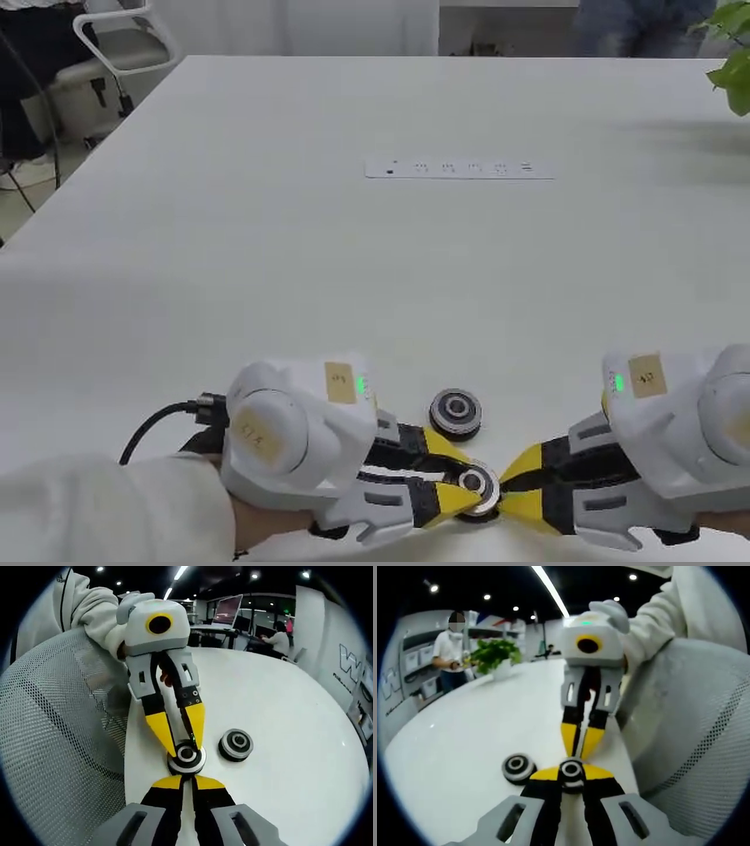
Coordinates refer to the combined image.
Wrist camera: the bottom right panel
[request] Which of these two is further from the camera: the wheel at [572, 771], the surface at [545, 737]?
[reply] surface at [545, 737]
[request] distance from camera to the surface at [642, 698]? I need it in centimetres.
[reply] 20.1
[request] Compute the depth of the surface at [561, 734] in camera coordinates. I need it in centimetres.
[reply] 15.1
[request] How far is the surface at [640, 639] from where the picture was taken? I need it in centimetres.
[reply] 17.7
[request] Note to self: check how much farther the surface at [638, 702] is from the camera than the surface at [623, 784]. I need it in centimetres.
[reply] 9.4
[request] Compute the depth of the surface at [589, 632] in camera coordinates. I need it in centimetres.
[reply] 10.4
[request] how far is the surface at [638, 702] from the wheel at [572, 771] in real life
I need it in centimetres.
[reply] 17.3
